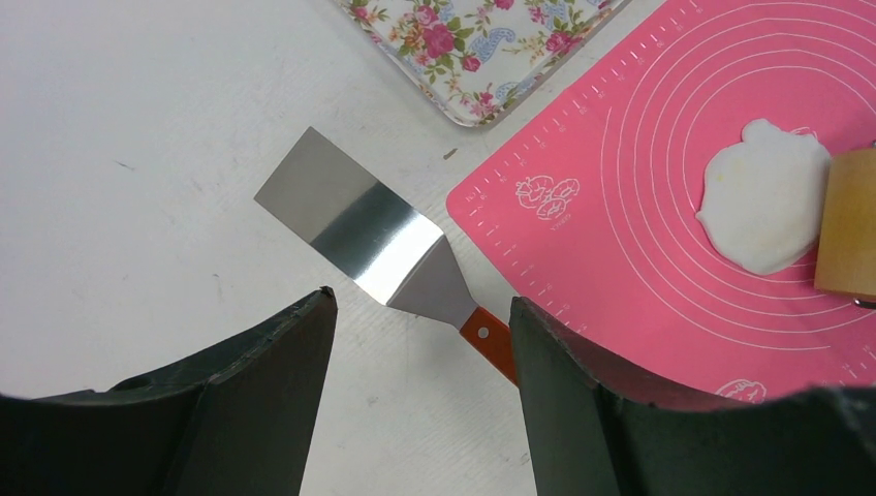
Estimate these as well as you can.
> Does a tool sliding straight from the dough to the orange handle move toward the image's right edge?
No.
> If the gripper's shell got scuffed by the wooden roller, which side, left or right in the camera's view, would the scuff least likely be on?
Left.
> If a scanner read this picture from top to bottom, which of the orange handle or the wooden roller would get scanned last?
The orange handle.
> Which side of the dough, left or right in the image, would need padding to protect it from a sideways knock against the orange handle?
Left.
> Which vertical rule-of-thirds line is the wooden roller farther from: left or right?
Left.
